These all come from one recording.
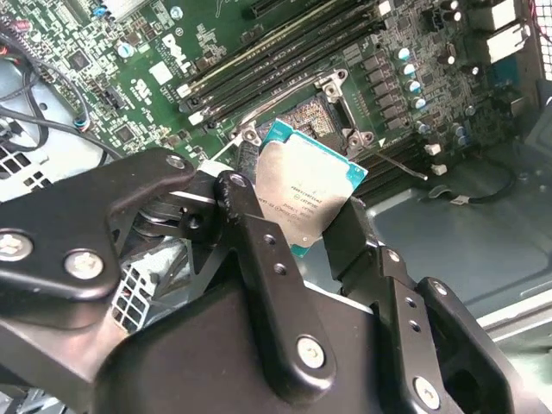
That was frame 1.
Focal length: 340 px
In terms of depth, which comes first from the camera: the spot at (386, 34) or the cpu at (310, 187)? cpu at (310, 187)
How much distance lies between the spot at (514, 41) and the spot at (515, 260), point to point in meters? 0.14
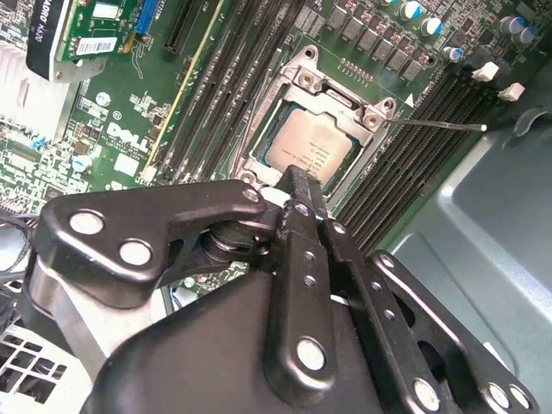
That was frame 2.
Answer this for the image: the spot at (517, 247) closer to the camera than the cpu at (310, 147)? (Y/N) Y
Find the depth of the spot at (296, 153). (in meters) 0.21
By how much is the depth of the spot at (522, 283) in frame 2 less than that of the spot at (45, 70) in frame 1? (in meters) 0.09
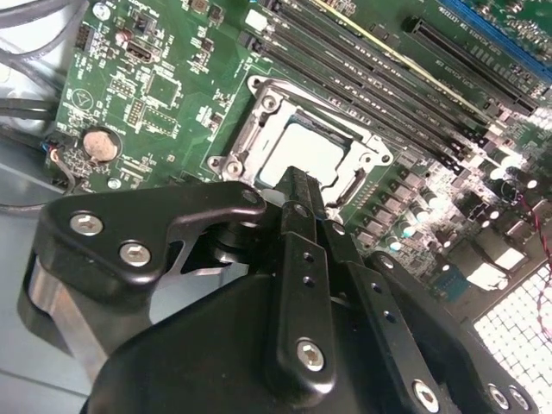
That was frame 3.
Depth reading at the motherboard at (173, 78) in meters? 0.20
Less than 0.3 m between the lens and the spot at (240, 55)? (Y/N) Y
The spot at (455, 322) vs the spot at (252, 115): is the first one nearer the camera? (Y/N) Y
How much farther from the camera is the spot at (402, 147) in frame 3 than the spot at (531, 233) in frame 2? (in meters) 0.06
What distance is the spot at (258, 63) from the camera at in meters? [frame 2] 0.20
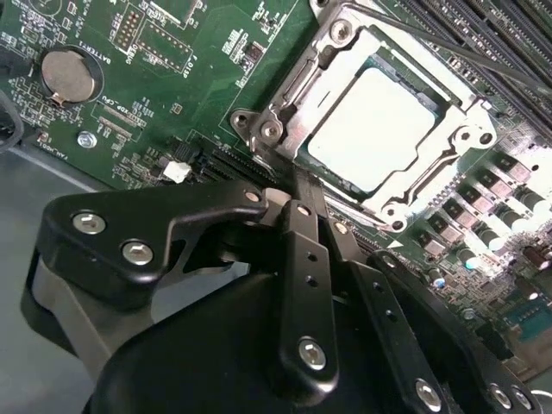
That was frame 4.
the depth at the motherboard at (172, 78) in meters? 0.14
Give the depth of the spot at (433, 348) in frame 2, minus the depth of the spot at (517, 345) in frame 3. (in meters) -0.12
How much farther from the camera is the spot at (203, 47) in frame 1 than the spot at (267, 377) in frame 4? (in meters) 0.18
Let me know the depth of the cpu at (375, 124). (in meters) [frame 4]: 0.14
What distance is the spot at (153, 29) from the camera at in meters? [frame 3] 0.19
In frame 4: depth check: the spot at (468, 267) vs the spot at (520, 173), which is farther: spot at (468, 267)
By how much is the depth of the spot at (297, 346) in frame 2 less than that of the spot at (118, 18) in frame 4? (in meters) 0.07
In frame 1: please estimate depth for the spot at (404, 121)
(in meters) 0.28
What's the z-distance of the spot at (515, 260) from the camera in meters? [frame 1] 0.21
